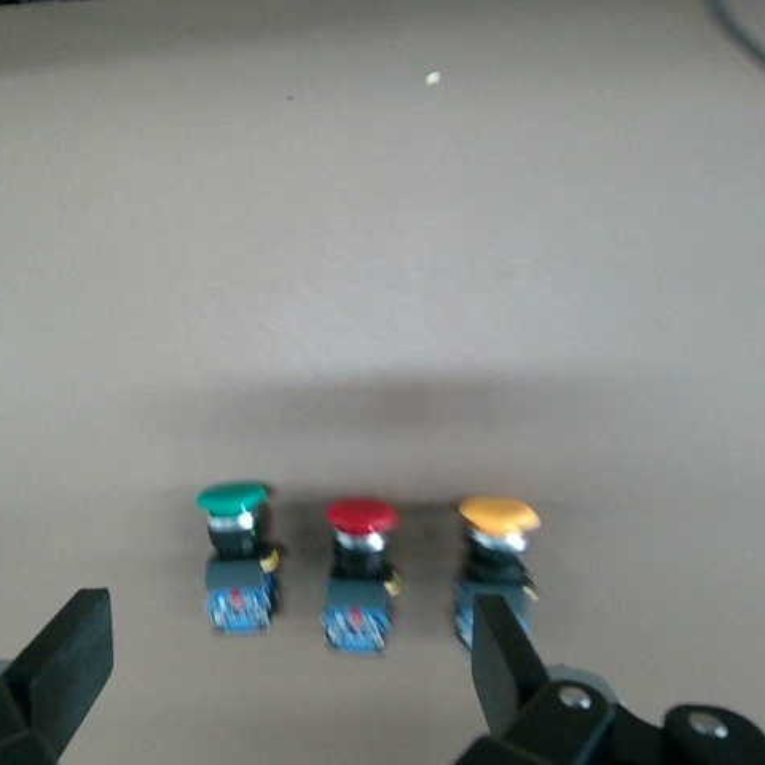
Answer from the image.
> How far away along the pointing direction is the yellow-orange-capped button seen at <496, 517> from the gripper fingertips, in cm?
16.2 centimeters
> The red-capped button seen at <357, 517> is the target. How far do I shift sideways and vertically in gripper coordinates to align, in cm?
right: 2.3 centimeters; down: 3.1 centimeters
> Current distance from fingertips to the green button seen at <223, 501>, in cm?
18.2 centimeters
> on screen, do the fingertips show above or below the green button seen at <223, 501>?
below
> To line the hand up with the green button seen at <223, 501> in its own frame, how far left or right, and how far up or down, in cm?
left: 5.0 centimeters; down: 2.4 centimeters
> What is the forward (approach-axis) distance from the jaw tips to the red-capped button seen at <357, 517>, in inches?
6.6 inches
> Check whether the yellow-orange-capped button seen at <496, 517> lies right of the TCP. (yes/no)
yes
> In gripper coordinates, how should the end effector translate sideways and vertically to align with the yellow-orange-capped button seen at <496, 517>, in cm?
right: 9.7 centimeters; down: 3.0 centimeters
